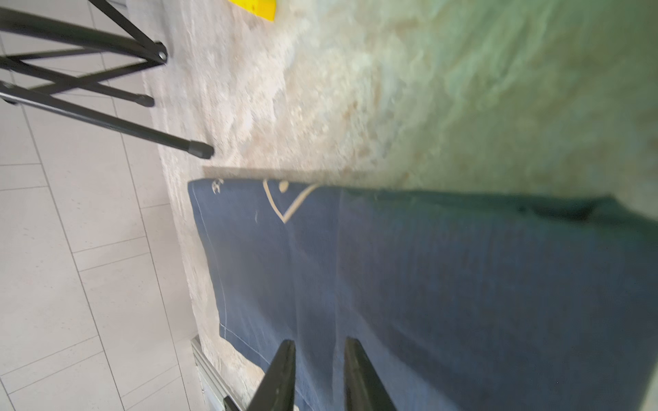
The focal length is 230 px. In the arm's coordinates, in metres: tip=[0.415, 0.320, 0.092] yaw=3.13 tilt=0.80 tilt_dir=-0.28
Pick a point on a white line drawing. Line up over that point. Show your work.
White line drawing: pixel (286, 218)
Spot straight below the gripper: (403, 277)
Offset right in the picture ≈ -0.094 m
Offset up in the picture ≈ 0.020 m
Picture right, in the arm's axes = (cos(yaw), sin(yaw)) = (cos(3.13), sin(3.13)) = (-1.000, 0.012)
Picture up, in the arm's axes = (-sin(yaw), cos(yaw)) = (-0.012, -1.000)
Move = offset right × picture right + offset up × picture up = -0.094 × (-1.000, 0.012) + 0.020 × (-0.012, -1.000) = (0.094, -0.021) m
New position = tip + move = (0.415, 0.320) + (0.094, -0.021) = (0.509, 0.299) m
Length of the move = √(0.094² + (-0.021)²) = 0.096 m
Already lined up (within 0.02 m)? 0.096 ≥ 0.02, so no
